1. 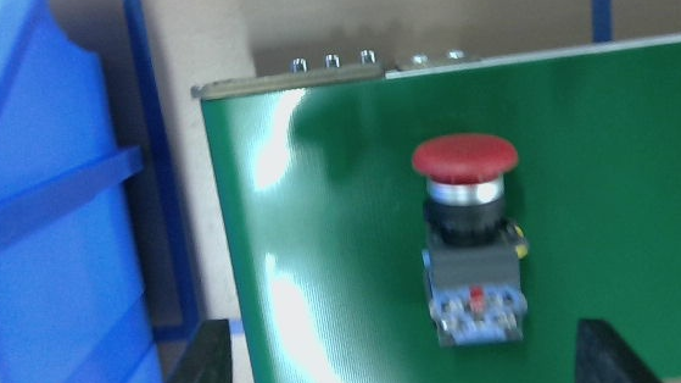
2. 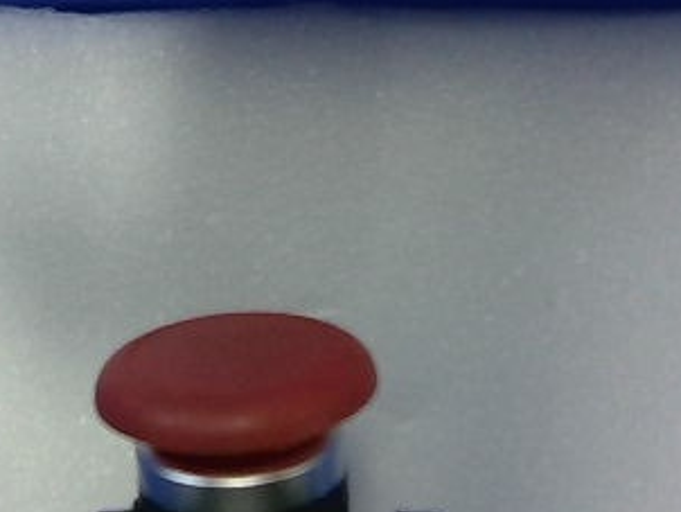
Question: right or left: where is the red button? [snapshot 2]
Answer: Left.

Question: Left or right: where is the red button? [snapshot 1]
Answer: Right.

